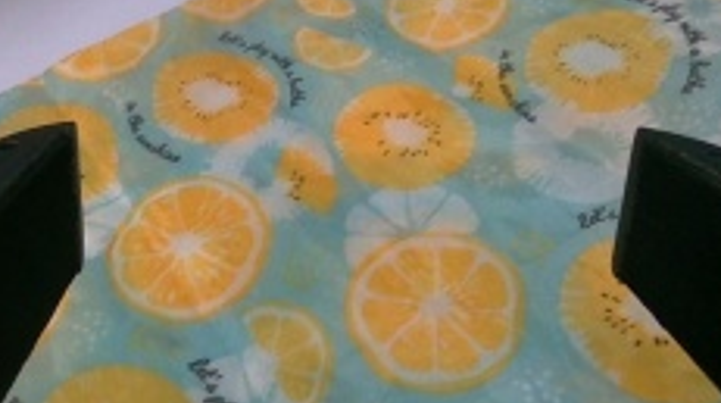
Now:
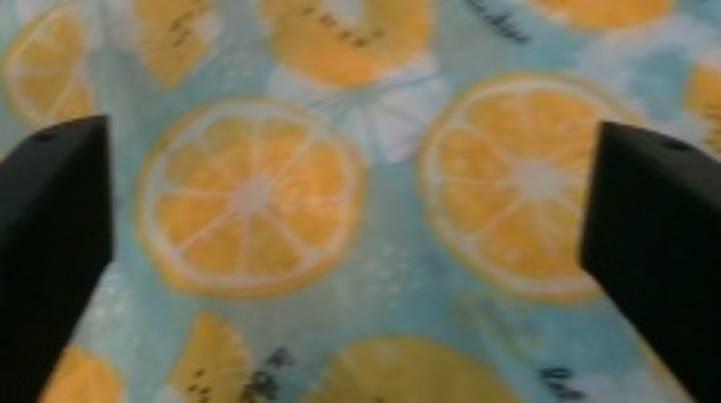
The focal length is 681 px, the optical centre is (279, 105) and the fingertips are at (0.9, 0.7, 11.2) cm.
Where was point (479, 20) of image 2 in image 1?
[148, 152]
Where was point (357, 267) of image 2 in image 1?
[66, 330]
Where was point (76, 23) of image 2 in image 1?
out of view
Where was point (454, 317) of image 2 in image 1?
[132, 346]
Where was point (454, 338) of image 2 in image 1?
[132, 359]
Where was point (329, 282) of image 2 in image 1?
[48, 346]
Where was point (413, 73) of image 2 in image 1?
[106, 197]
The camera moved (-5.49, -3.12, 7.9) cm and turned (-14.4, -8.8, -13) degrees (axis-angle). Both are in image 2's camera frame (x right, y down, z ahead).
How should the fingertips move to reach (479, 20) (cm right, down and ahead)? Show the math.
Same point in image 1: (148, 152)
Lens distortion: small
Corrected for the turn = (148, 152) rotated by (14.4, 8.8, 13) degrees = (265, -38)
Parallax in x = 265 - 479 = -214 px
Pixels from centre = 265 - 279 = -14 px
Depth = (focal length * move right - pixels from centre * move ahead) / parallax = (681 * (-5.49) - (-14) * 7.9) / (-214) = (-3738.69 - (-110.6)) / (-214) = -3628.09 / (-214) = 17.0 cm
Right of the camera = (x - centre x) * depth / focal length = (479 - 279) * 17.0 / 681 = 5.0 cm
Down from the camera = (y - centre y) * depth / focal length = (20 - 105) * 17.0 / 681 = -2.1 cm
Offset = (right, down, depth) - fingertips = (5.0, -2.1, 17.0) - (0.9, 0.7, 11.2) = (4.1, -2.8, 5.8) cm
Would closing now pinch that exact spot? no
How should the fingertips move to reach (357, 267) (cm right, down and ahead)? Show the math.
Same point in image 1: (66, 330)
Lens distortion: small
Corrected for the turn = (66, 330) rotated by (14.4, 8.8, 13) degrees = (160, 110)
Parallax in x = 160 - 357 = -197 px
Pixels from centre = 160 - 279 = -119 px
Depth = (focal length * move right - pixels from centre * move ahead) / parallax = (681 * (-5.49) - (-119) * 7.9) / (-197) = (-3738.69 - (-940.1)) / (-197) = -2798.59 / (-197) = 14.2 cm
Right of the camera = (x - centre x) * depth / focal length = (357 - 279) * 14.2 / 681 = 1.6 cm
Down from the camera = (y - centre y) * depth / focal length = (267 - 105) * 14.2 / 681 = 3.4 cm
Offset = (right, down, depth) - fingertips = (1.6, 3.4, 14.2) - (0.9, 0.7, 11.2) = (0.7, 2.7, 3.0) cm
Would closing now pinch that exact spot? no
